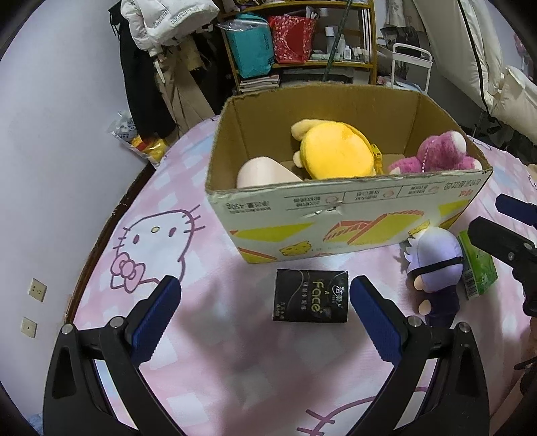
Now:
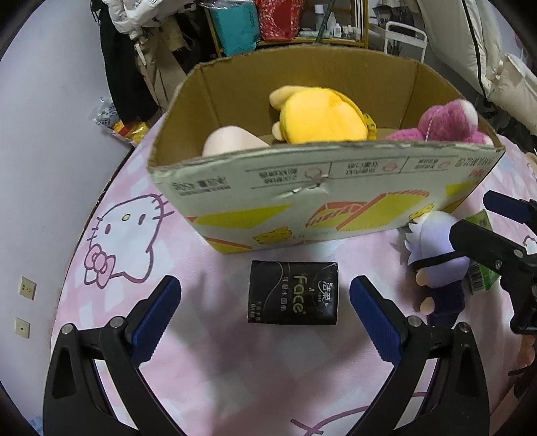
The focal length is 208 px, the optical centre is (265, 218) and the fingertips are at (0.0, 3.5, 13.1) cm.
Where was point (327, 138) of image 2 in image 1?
[342, 175]
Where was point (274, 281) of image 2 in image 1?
[296, 286]
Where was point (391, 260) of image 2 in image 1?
[393, 269]
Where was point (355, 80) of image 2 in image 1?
[364, 112]
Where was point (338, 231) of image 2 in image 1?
[349, 245]
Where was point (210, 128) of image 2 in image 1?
[242, 156]
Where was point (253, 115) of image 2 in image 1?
[276, 143]
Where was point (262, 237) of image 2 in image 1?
[287, 249]
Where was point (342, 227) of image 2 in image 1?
[352, 242]
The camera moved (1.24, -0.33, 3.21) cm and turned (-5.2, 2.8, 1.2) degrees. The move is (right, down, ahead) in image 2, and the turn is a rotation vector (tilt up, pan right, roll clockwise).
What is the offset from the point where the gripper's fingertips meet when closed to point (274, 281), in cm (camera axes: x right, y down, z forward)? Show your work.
Match in image 1: (296, 286)
Lens distortion: too large to triangulate
Depth by eye ≈ 14.1 cm
Right of the camera = (x − centre x) × depth / focal length = (274 − 265) × 14.1 / 208 = 0.6 cm
Down from the camera = (y − centre y) × depth / focal length = (281 − 218) × 14.1 / 208 = 4.3 cm
From the fingertips = (right, down, depth) − fingertips = (0.6, 4.3, 14.1) − (0.0, 3.5, 13.1) = (0.6, 0.8, 1.0) cm
Is that point where the fingertips would close? maybe
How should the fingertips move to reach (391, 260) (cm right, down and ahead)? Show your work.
Match in image 1: (393, 269)
Lens distortion: too large to triangulate
Depth by eye ≈ 15.0 cm
Right of the camera ≈ 10.7 cm
Down from the camera ≈ 3.5 cm
From the fingertips = (right, down, depth) − fingertips = (10.7, 3.5, 15.0) − (0.0, 3.5, 13.1) = (10.7, 0.0, 1.9) cm
Is that point where the fingertips would close? no
